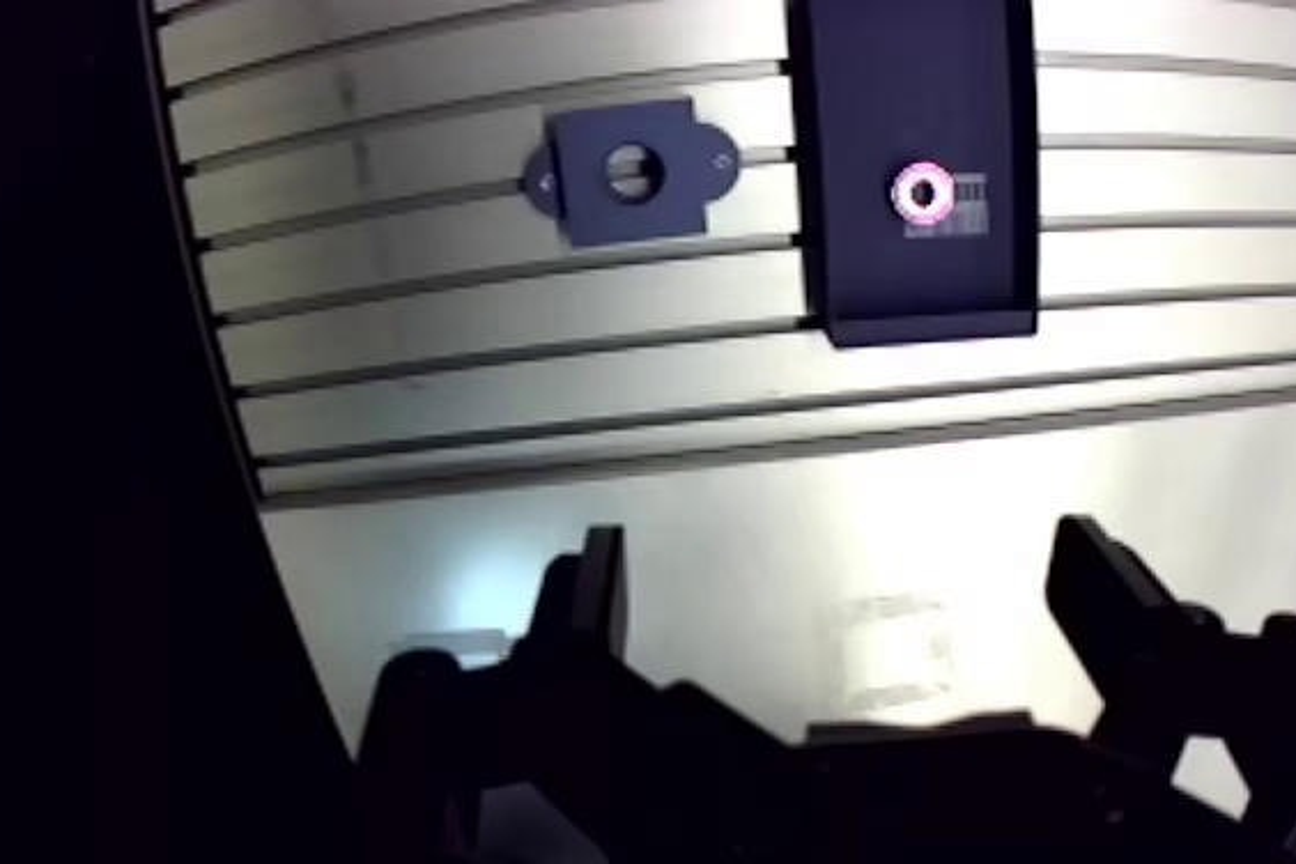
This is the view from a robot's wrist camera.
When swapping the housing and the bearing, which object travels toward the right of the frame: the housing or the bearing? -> the housing
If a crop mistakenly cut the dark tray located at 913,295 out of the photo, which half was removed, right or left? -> right
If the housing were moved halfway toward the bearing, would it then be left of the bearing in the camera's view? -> yes
